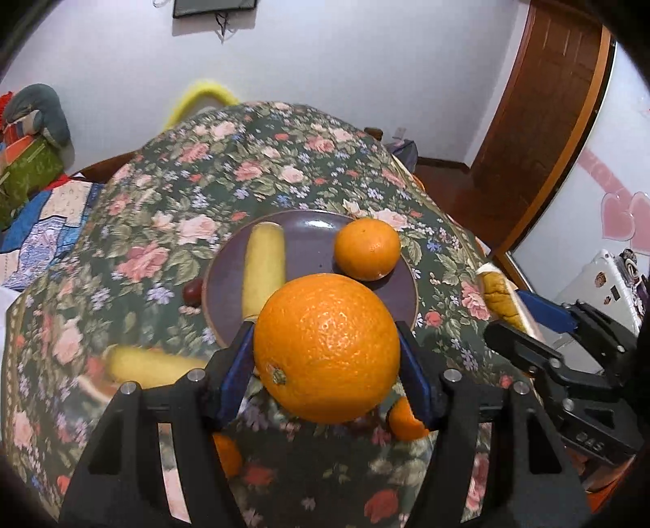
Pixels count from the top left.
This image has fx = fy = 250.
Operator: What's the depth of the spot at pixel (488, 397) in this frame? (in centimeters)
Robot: Around 6.2 cm.
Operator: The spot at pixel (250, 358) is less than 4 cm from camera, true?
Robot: No
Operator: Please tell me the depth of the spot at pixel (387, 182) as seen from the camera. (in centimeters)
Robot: 41.5 cm from the camera.
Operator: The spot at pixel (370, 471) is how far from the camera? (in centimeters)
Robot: Maybe 12.8 cm.
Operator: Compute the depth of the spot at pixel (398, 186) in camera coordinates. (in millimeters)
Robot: That's 426 mm.
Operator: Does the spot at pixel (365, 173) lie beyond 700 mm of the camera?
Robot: No
